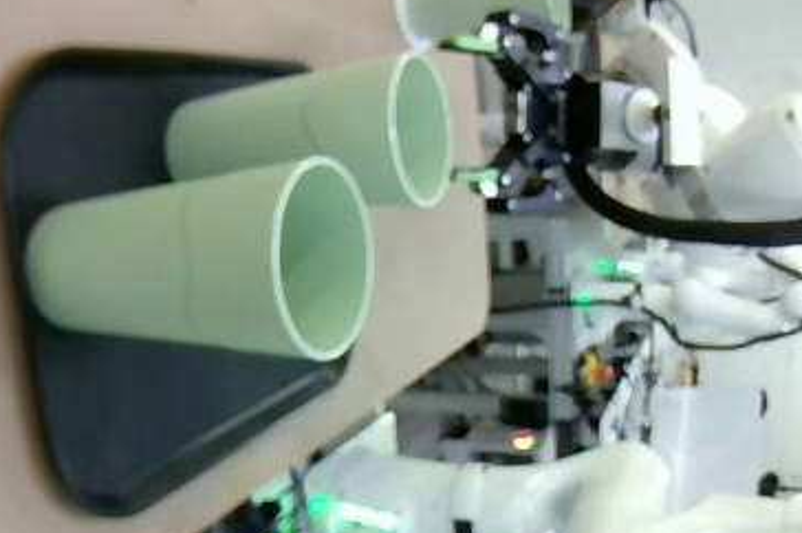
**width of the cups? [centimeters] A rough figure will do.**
7 centimeters

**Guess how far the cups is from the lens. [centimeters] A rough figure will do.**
32 centimeters

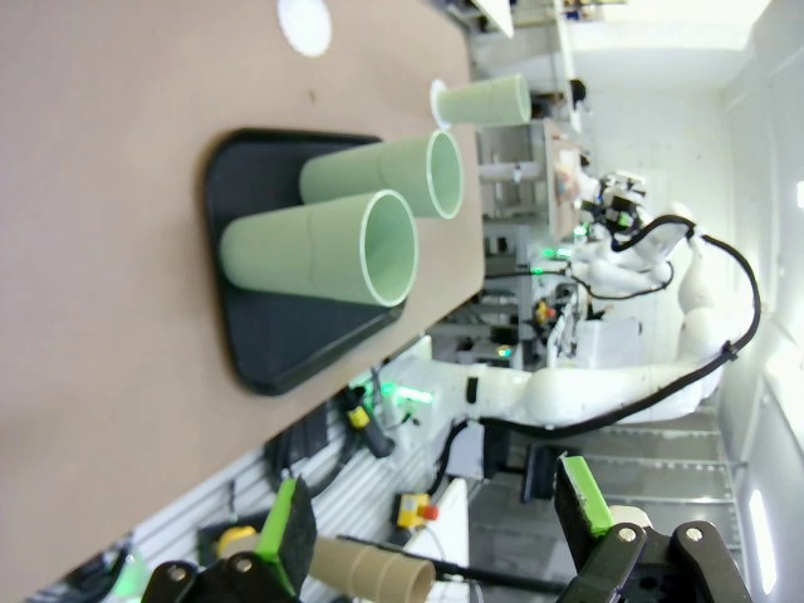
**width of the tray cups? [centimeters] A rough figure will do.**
7 centimeters

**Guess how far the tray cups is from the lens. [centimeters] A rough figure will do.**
32 centimeters

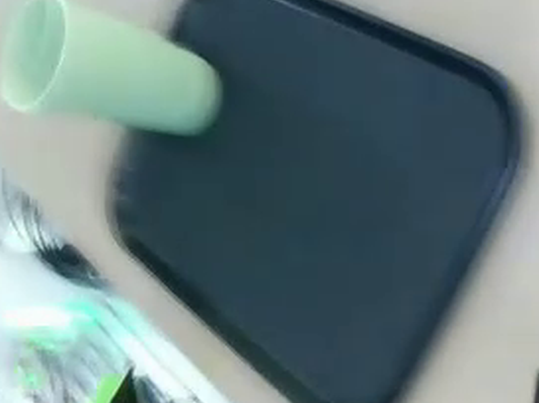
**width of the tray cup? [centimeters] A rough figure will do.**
7 centimeters

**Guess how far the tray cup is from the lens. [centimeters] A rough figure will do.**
47 centimeters

